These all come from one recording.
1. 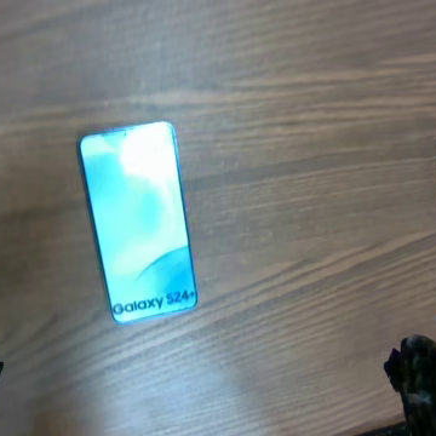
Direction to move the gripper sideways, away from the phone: right.
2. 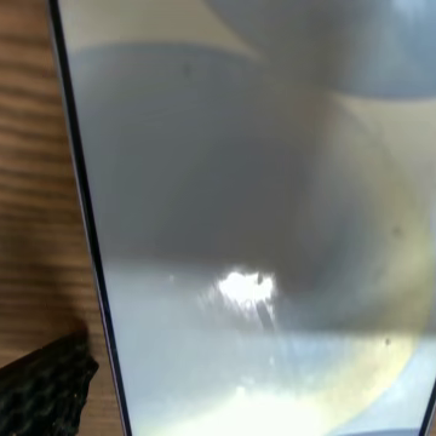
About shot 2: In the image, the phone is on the right.
